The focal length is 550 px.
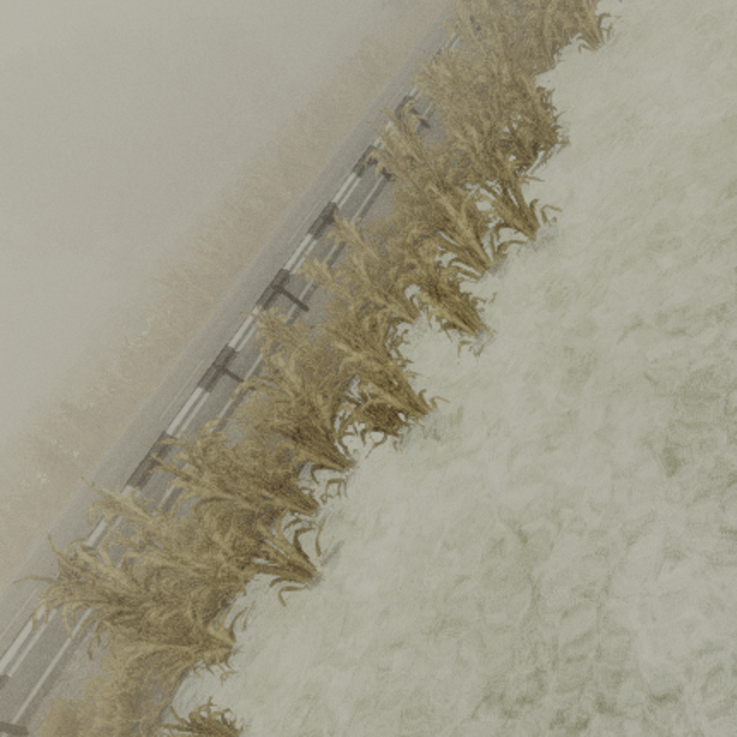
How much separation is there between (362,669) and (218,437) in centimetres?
336

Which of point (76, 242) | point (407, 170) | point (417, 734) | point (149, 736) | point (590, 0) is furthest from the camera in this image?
point (76, 242)

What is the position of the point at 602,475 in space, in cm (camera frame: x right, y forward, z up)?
(223, 508, -99)

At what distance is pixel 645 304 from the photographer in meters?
5.80

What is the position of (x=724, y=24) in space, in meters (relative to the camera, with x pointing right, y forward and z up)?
(5.73, 7.68, 5.55)

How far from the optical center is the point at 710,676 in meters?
3.63

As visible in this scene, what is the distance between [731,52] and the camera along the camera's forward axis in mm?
7143

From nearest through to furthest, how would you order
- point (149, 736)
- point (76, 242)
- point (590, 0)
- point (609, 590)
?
1. point (609, 590)
2. point (149, 736)
3. point (590, 0)
4. point (76, 242)

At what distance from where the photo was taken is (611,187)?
754 cm

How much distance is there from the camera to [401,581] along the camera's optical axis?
638cm

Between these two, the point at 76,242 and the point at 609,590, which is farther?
the point at 76,242

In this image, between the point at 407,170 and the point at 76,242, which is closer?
the point at 407,170

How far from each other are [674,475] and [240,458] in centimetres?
566

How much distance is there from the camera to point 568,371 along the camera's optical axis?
6.17 metres

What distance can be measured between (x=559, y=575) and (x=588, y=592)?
331 millimetres

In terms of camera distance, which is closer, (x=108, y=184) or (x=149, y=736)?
(x=149, y=736)

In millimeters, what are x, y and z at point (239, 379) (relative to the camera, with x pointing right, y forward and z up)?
(-2438, 11142, -144)

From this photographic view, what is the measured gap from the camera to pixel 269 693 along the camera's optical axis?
707 centimetres

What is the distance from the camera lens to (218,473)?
7.70 m

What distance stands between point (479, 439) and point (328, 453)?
198cm
